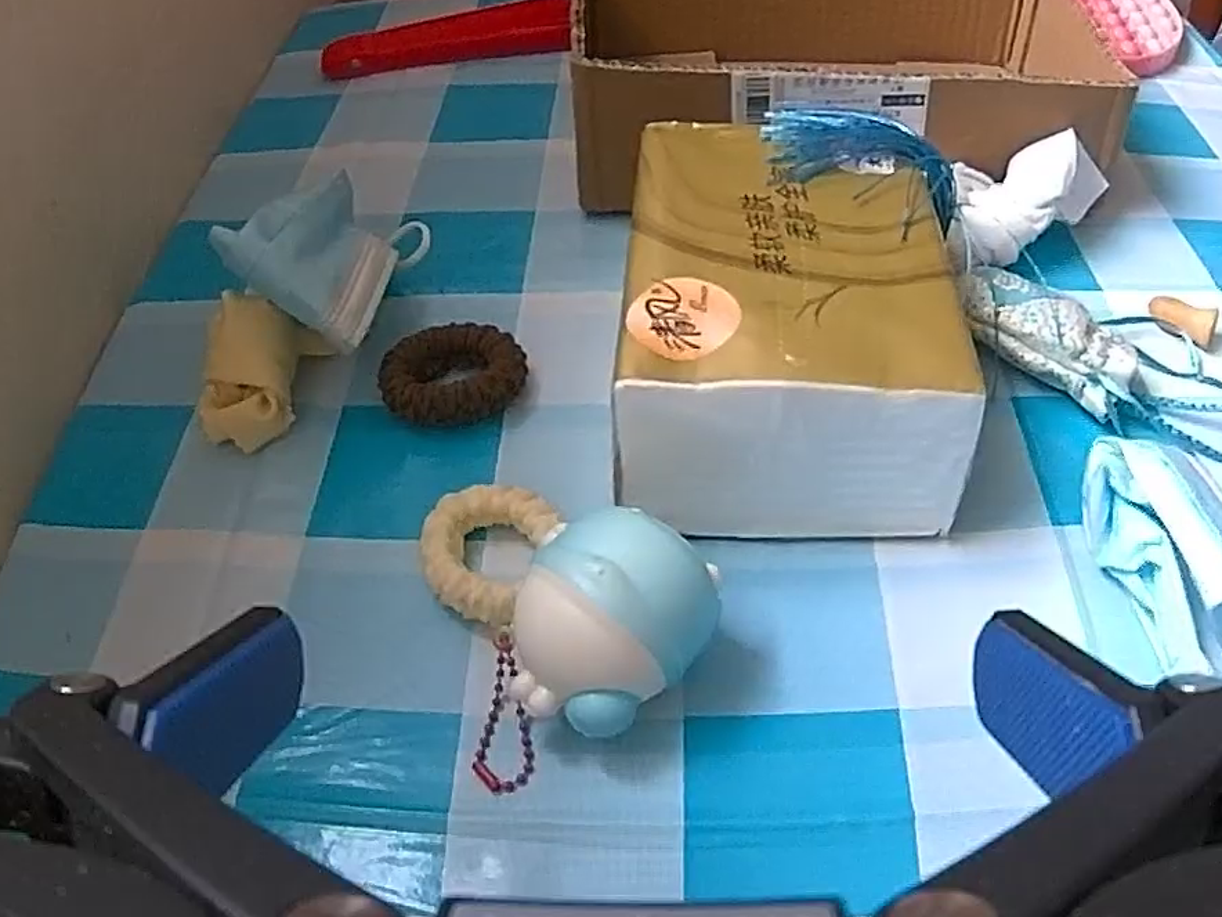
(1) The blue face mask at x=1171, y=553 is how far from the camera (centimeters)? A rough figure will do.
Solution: Somewhere near 24 cm.
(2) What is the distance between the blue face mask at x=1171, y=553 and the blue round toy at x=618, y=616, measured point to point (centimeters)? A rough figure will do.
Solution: It's about 15 cm.
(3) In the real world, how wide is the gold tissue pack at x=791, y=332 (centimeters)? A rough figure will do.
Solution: About 9 cm across.
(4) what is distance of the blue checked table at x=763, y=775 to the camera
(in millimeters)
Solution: Its depth is about 236 mm.
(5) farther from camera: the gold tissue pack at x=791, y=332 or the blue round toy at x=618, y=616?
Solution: My answer is the gold tissue pack.
